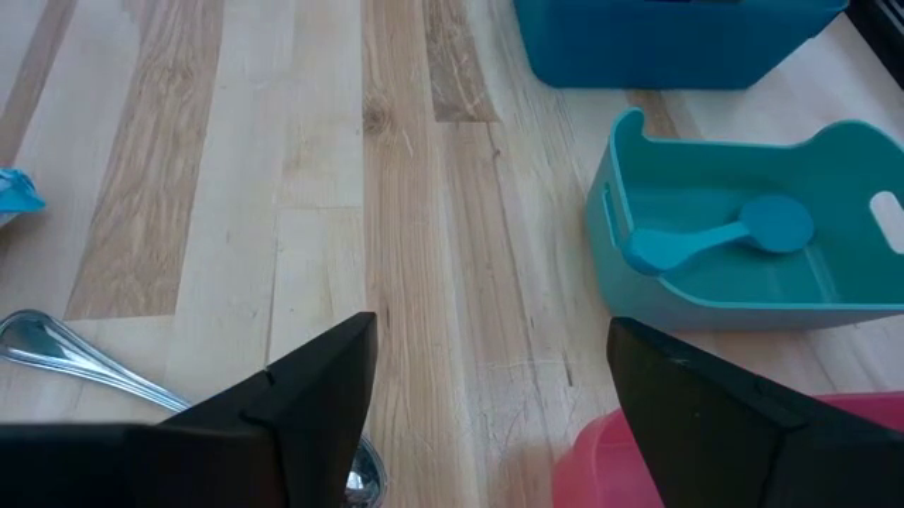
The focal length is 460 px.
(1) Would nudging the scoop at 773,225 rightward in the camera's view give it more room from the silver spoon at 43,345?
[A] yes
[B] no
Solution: A
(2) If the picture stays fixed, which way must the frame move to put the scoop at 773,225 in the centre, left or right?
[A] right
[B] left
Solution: A
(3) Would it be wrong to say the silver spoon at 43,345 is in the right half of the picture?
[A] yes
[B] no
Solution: A
